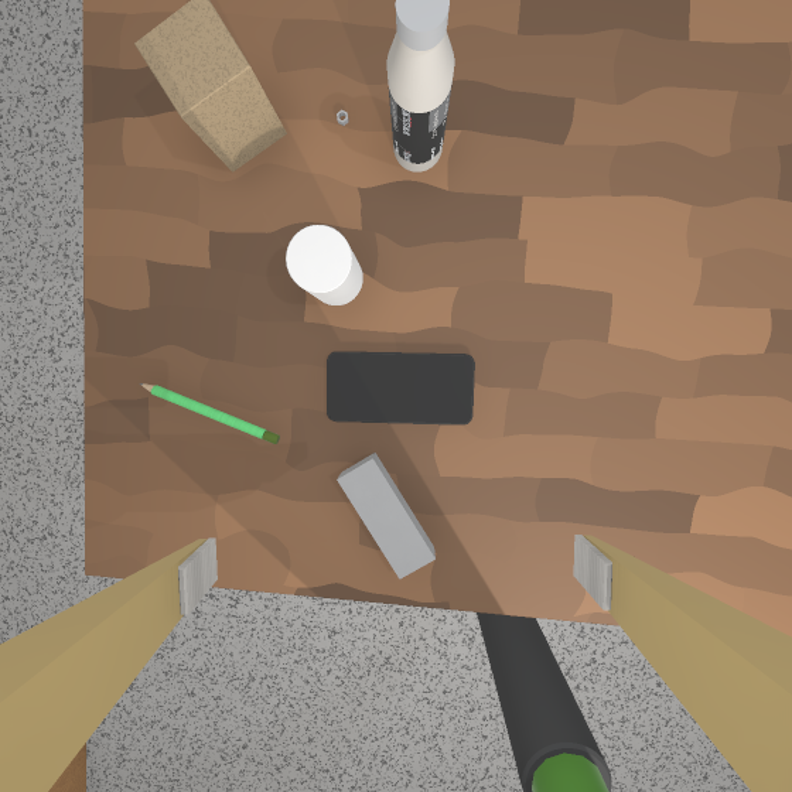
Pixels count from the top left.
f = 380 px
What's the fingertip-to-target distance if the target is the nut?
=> 15.4 inches.
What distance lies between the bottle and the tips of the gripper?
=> 11.2 inches.
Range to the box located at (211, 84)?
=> 10.8 inches.
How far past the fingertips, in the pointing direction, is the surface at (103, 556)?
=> 11.3 inches.
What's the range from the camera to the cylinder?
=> 11.6 inches.
